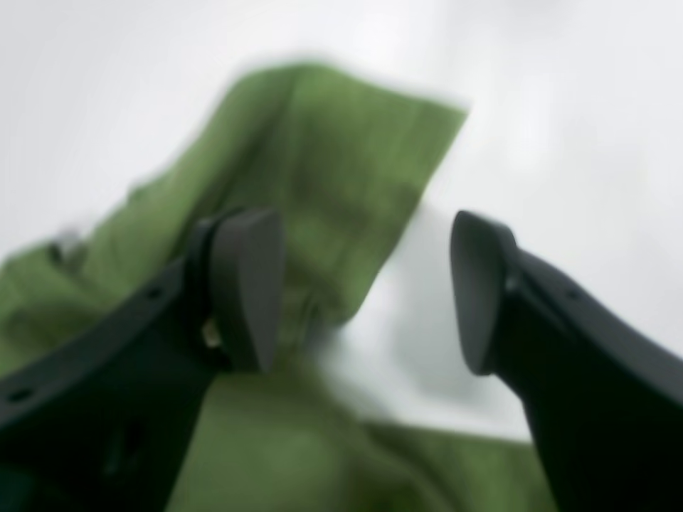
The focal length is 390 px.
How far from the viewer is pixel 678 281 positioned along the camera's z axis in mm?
127

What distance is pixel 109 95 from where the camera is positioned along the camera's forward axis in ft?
0.78

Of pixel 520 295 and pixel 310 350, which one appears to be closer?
pixel 520 295

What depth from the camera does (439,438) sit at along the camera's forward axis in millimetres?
143

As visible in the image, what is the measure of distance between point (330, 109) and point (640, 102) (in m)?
0.12

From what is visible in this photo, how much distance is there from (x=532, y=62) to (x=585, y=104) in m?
0.03

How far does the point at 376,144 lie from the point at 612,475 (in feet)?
0.45

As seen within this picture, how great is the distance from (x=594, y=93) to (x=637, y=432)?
13.7cm

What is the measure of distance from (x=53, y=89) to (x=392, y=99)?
8.88 inches

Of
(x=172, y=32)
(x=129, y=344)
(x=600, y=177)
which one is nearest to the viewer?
(x=129, y=344)

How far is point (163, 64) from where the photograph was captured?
225 mm

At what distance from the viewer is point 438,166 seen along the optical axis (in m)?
0.16

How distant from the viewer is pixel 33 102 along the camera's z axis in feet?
0.86

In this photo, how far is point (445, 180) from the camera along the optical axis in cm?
16.0

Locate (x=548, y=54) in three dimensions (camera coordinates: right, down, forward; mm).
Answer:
(83, -81, 151)

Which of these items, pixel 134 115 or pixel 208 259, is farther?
pixel 134 115

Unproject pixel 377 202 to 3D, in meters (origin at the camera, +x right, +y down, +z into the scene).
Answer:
(0.016, -0.023, 0.165)

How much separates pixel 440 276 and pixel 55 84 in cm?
26.8

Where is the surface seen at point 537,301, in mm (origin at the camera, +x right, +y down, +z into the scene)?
(37, 9, 72)

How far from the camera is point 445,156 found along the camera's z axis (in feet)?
0.53

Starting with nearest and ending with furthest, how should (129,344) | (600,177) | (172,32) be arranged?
(129,344)
(600,177)
(172,32)

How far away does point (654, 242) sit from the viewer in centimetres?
13.1

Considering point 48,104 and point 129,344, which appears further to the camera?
point 48,104
